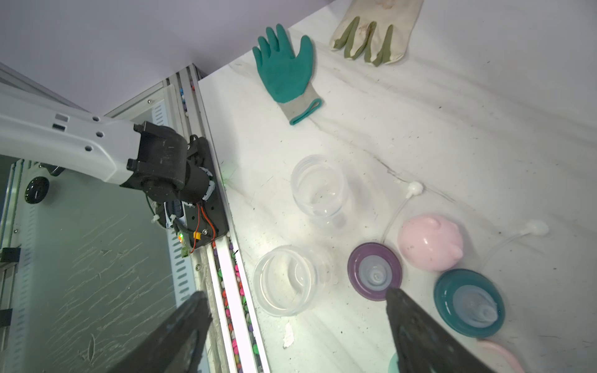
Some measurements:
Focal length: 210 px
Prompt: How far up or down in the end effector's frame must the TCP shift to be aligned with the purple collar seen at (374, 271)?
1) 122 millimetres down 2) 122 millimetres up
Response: 1) 122 millimetres down

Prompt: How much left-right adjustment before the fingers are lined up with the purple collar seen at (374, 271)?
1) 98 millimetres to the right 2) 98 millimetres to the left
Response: 1) 98 millimetres to the right

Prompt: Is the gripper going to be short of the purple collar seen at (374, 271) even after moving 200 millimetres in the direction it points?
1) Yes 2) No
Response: 2) No

